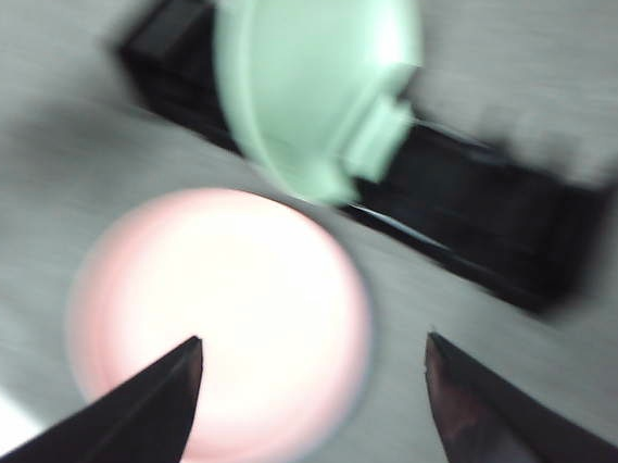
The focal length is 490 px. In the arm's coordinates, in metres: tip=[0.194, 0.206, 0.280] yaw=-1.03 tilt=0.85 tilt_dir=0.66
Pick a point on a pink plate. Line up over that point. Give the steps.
Pink plate: at (218, 321)
Where the gripper would land: (356, 436)
Offset right in the image ≈ -0.105 m
Offset up in the image ≈ 0.083 m
Image right, in the arm's axes = (cos(yaw), sin(yaw)) = (cos(-1.03), sin(-1.03)) = (0.515, -0.857)
Image up, in the arm's axes = (-sin(yaw), cos(yaw)) = (0.857, 0.515)
Move = offset right * image right + offset up * image up = -0.105 * (0.515, -0.857) + 0.083 * (0.857, 0.515) = (0.017, 0.133) m
Goal = tip + move = (0.194, 0.206) + (0.017, 0.133) = (0.211, 0.339) m
Length of the move = sqrt(0.017^2 + 0.133^2) = 0.134 m
Lined up before moving (within 0.02 m)? 0.134 >= 0.02, so no
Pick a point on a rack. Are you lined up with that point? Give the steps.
Rack: at (489, 223)
Where the gripper would land: (356, 436)
Offset right in the image ≈ 0.110 m
Offset up in the image ≈ 0.156 m
Image right, in the arm's axes = (cos(yaw), sin(yaw)) = (cos(-1.03), sin(-1.03)) = (0.515, -0.857)
Image up, in the arm's axes = (-sin(yaw), cos(yaw)) = (0.857, 0.515)
Move = offset right * image right + offset up * image up = 0.110 * (0.515, -0.857) + 0.156 * (0.857, 0.515) = (0.190, -0.014) m
Goal = tip + move = (0.194, 0.206) + (0.190, -0.014) = (0.384, 0.192) m
Length of the move = sqrt(0.190^2 + (-0.014)^2) = 0.191 m
Lined up (within 0.02 m)? 0.191 >= 0.02, so no
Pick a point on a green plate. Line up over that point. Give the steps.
Green plate: at (316, 76)
Where the gripper would land: (356, 436)
Offset right in the image ≈ -0.019 m
Offset up in the image ≈ 0.245 m
Image right, in the arm's axes = (cos(yaw), sin(yaw)) = (cos(-1.03), sin(-1.03)) = (0.515, -0.857)
Image up, in the arm's axes = (-sin(yaw), cos(yaw)) = (0.857, 0.515)
Move = offset right * image right + offset up * image up = -0.019 * (0.515, -0.857) + 0.245 * (0.857, 0.515) = (0.200, 0.142) m
Goal = tip + move = (0.194, 0.206) + (0.200, 0.142) = (0.394, 0.348) m
Length of the move = sqrt(0.200^2 + 0.142^2) = 0.245 m
Lined up before moving (within 0.02 m)? 0.245 >= 0.02, so no
